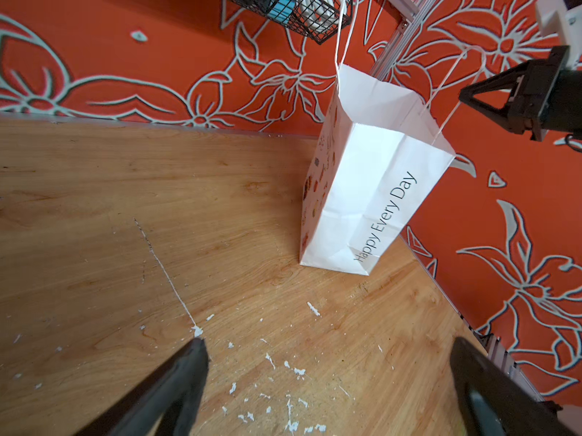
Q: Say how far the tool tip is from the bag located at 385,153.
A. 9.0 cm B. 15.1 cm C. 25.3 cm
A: C. 25.3 cm
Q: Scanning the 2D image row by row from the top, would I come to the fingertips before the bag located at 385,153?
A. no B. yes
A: A. no
